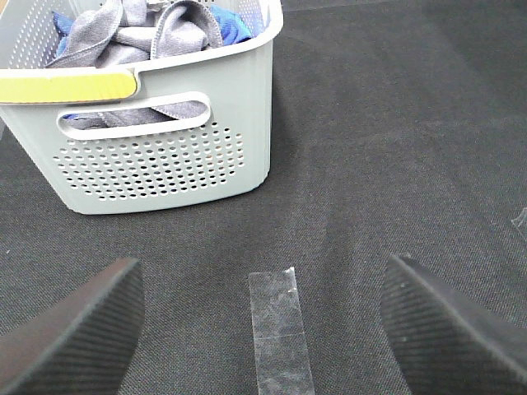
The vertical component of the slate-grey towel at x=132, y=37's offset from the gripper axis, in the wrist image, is 2.3 inches up.
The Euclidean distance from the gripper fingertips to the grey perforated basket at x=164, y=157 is 10.7 inches.
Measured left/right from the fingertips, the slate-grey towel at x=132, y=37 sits 5.4 inches to the left.
